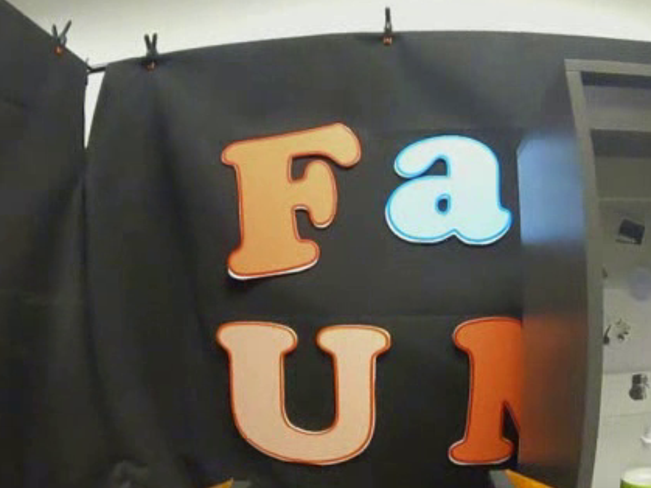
<question>delta depth the grey cabinet at (x=557, y=316) vs the green label at (x=648, y=485)? Use millimetres. A rough figure will do.</question>
<answer>149 mm</answer>
<question>delta depth the point at (x=272, y=123) vs the point at (x=305, y=397)? Use millimetres. A rough figure will do.</question>
<answer>141 mm</answer>
<question>delta depth the point at (x=292, y=179) vs the point at (x=44, y=358)? Use millimetres. A rough figure will do.</question>
<answer>195 mm</answer>
<question>delta depth the point at (x=125, y=219) vs the point at (x=52, y=393)? Use millimetres. A rough figure will do.</question>
<answer>238 mm</answer>
<question>Work out how far the point at (x=373, y=257) is from the camera's viewpoint. Use millimetres. A rough figure will do.</question>
<answer>938 mm</answer>
<question>Please compute the straight-line distance between the green label at (x=648, y=485) and the grey cabinet at (x=557, y=316). Use millimetres. A rough figure will do.</question>
<answer>252 mm</answer>
